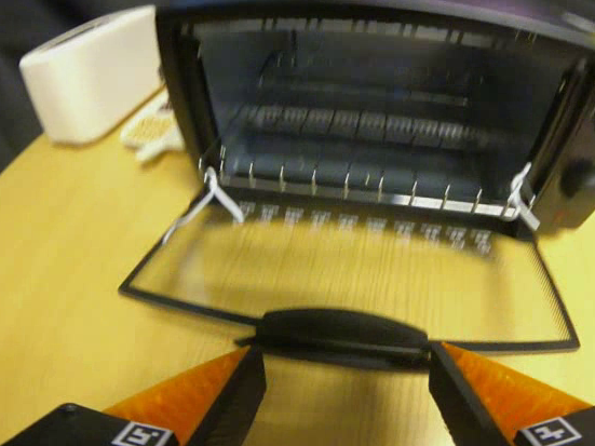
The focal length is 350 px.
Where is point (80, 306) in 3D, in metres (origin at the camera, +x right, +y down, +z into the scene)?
(-0.194, 0.083, 0.261)

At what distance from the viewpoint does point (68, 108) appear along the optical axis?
1.174ft

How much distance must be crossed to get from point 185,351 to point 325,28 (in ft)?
0.823

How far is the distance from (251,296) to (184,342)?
0.213 feet

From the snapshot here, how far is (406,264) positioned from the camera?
26.1cm

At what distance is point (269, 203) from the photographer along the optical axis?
278mm

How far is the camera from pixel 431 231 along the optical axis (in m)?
0.279

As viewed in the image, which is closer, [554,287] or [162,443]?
[162,443]

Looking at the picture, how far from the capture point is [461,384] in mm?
104

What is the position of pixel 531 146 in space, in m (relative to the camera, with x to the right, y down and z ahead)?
(0.162, -0.062, 0.203)

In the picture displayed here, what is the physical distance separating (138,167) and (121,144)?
79mm

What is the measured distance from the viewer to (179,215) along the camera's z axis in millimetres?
322

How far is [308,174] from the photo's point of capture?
0.264 metres

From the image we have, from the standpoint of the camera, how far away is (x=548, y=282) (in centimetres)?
22.9

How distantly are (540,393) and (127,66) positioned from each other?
1.770 ft

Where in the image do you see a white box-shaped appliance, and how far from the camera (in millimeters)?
(93, 78), 352 millimeters

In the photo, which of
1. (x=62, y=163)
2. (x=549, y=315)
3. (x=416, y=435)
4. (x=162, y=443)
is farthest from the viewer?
(x=62, y=163)

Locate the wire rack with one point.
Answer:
(354,180)

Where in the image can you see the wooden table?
(28, 314)

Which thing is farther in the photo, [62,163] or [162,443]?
[62,163]
